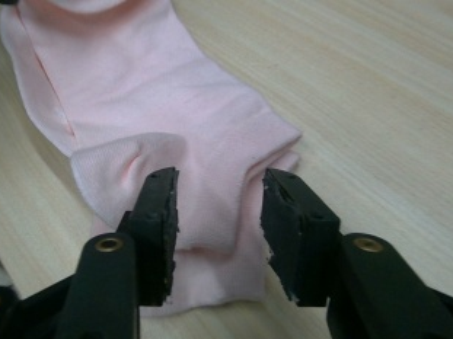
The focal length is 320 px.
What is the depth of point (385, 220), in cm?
12.6
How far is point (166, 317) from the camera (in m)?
0.126
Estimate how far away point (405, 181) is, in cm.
13.0
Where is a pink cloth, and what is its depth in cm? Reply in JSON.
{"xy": [134, 104], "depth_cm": 14.9}
